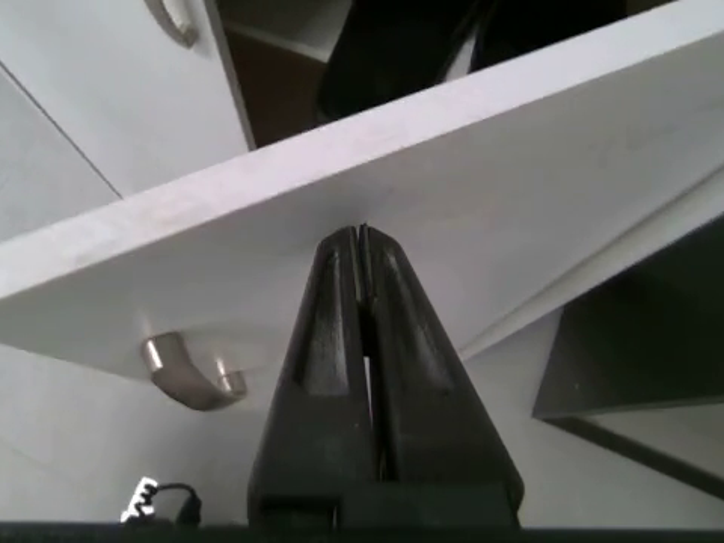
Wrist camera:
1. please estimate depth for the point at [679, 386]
548 millimetres
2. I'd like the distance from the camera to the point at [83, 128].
567 millimetres
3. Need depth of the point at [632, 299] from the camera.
731 millimetres
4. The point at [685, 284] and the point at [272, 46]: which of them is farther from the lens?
The point at [685, 284]
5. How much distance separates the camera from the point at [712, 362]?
518 millimetres
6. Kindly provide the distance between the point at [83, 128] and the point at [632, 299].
771 millimetres
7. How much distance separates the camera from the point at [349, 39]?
369 millimetres
